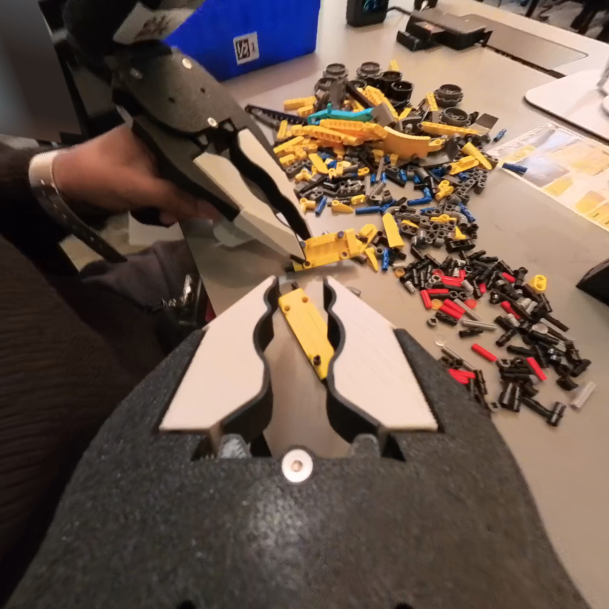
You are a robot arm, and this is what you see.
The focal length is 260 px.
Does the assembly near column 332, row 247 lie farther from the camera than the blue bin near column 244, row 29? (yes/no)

no

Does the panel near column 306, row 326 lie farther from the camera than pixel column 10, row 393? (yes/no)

yes

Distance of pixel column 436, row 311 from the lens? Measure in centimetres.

around 20.3 centimetres

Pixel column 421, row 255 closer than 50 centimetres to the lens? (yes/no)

yes

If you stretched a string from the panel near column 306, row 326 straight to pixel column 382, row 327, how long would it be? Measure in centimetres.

around 10.1 centimetres

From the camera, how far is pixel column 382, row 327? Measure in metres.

around 0.096 metres

